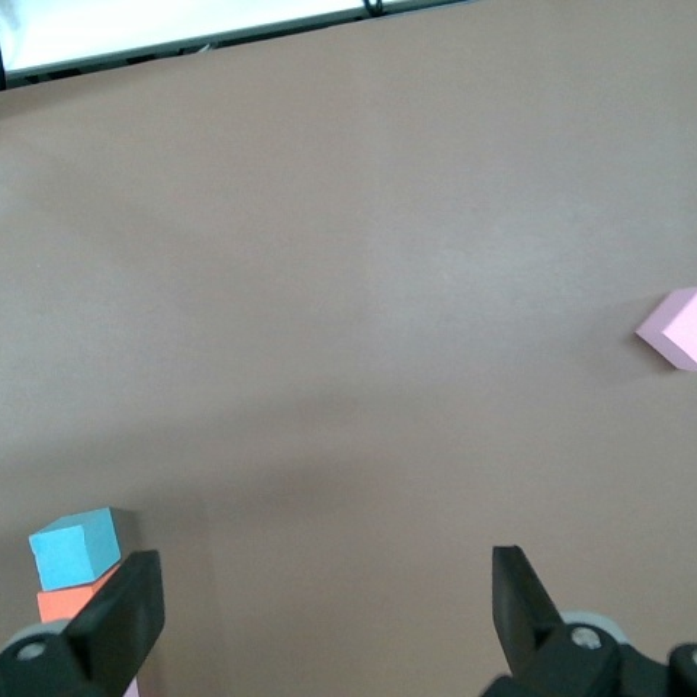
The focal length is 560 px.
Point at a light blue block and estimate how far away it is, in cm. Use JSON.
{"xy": [77, 548], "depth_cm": 56.4}
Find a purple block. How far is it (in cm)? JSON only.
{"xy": [693, 327], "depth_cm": 53.4}
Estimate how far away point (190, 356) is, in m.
0.625
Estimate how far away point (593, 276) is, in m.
0.592
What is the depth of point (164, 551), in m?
0.640
